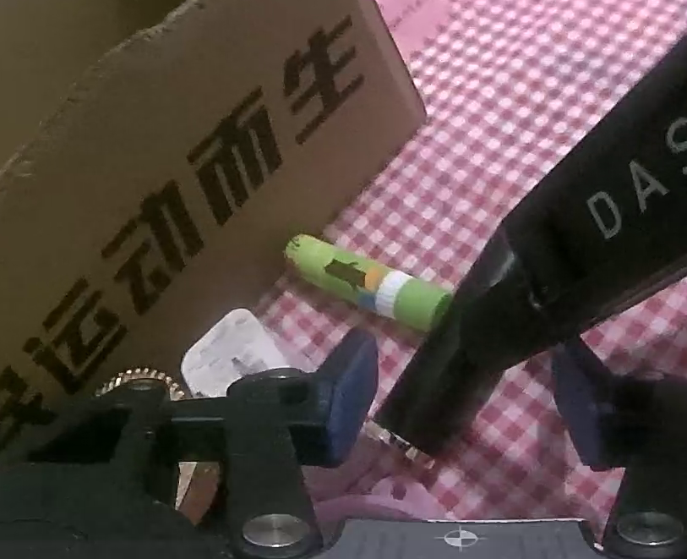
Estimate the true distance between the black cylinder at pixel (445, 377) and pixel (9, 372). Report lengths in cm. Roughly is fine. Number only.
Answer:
12
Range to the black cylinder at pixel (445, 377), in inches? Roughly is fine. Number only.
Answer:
5
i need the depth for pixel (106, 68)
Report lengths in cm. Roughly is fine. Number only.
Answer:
14
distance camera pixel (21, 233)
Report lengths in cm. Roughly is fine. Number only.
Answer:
15
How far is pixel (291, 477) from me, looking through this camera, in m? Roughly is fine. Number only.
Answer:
0.08
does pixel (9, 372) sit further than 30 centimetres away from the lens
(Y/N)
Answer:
N
